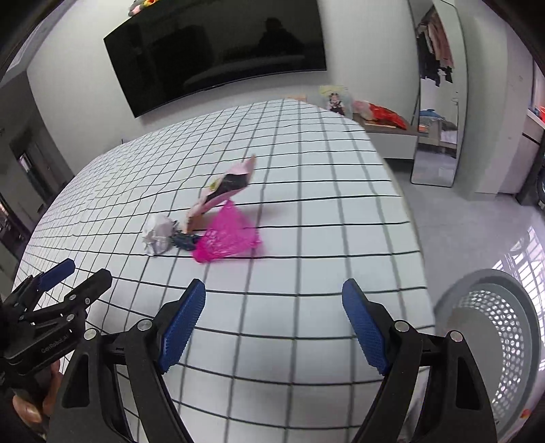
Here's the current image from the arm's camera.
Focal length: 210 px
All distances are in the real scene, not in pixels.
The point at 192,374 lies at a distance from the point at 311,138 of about 0.379 m.
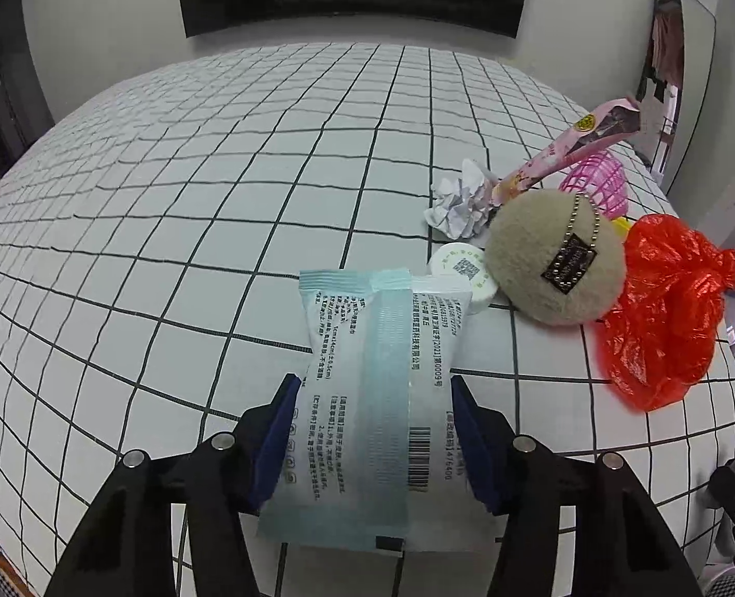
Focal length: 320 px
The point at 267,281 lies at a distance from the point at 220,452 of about 0.106 m.
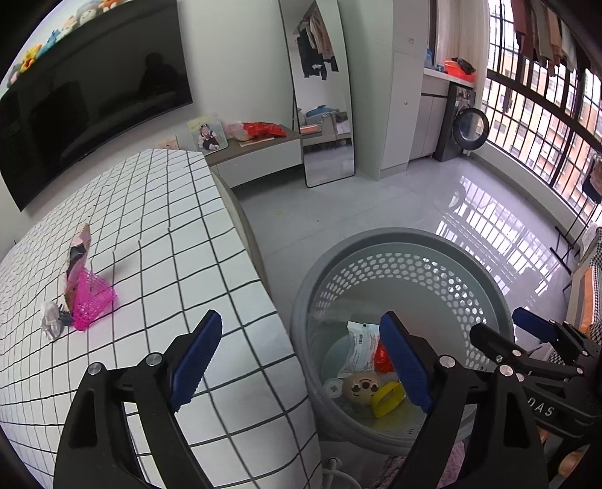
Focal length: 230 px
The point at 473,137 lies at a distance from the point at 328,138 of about 1.670 m.
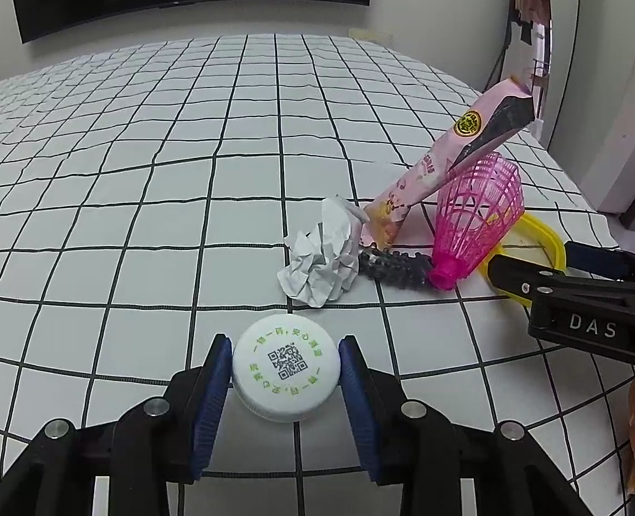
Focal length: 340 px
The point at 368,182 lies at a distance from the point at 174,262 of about 0.136 m.
